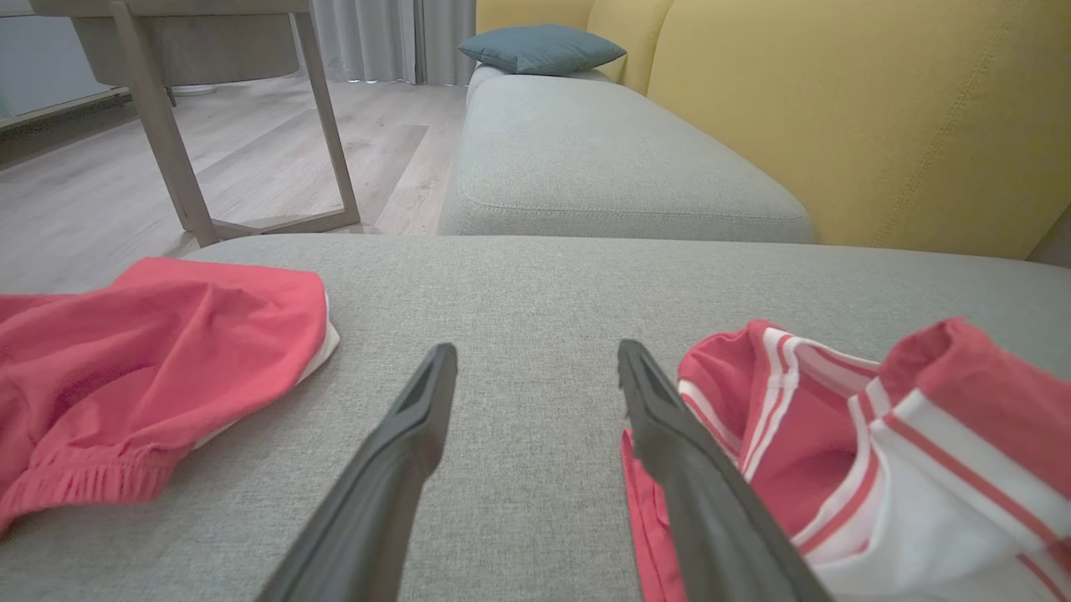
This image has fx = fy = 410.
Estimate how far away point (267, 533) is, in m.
0.160
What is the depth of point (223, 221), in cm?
105.8
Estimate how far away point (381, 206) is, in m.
1.303
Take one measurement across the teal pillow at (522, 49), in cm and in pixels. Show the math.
Real span: about 63.9 cm
Edge pixels: (459, 49), (623, 49)
Span in pixels = 623 - 459 = 164 px
